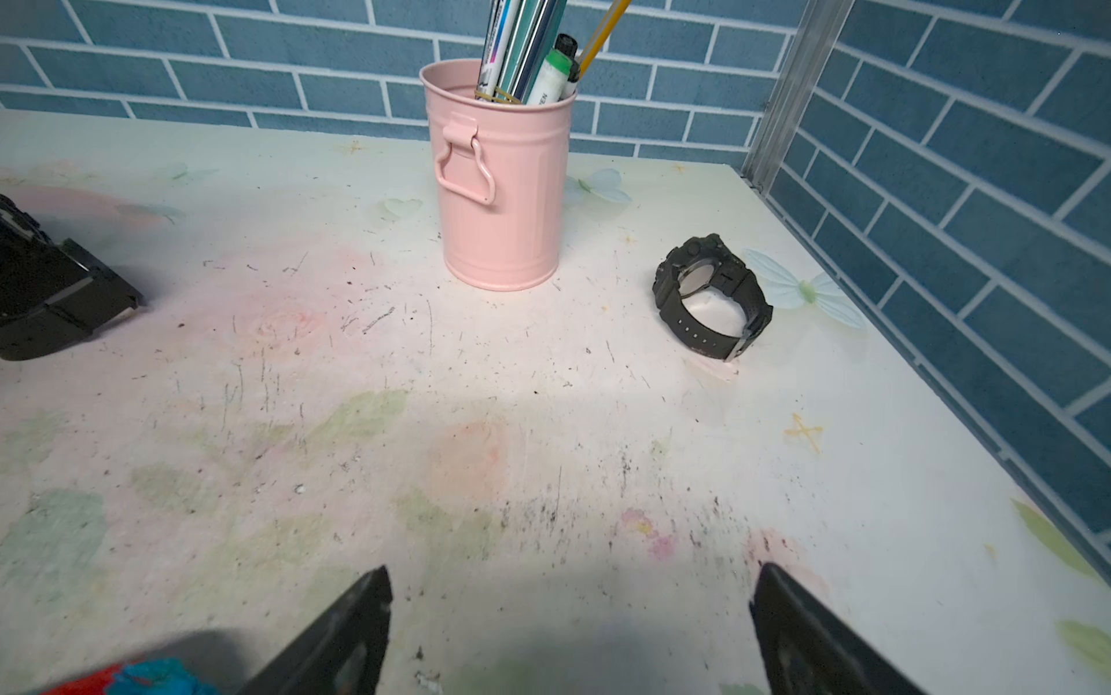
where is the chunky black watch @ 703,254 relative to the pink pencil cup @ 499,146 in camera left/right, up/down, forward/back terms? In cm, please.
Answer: 13.8 centimetres right, then 4.7 centimetres down, then 4.9 centimetres forward.
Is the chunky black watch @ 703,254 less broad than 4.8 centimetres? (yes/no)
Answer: No.
